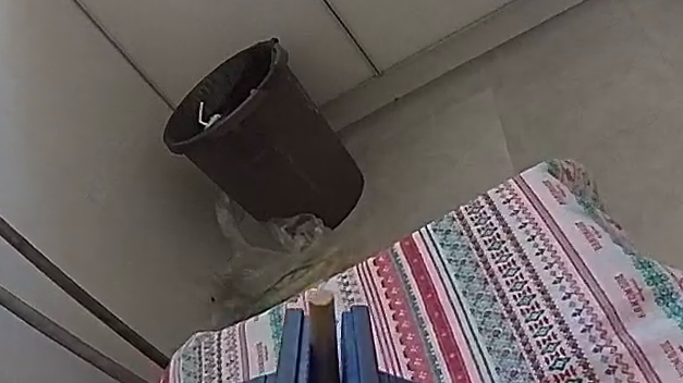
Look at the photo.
the dark bin breadth (millimetres) = 213
measured distance the dark bin seen at (269, 148) to the cloth seen at (565, 349) (millimetres) = 715
nearest to cam (the dark bin|the cloth seen at (565, 349)) = cloth
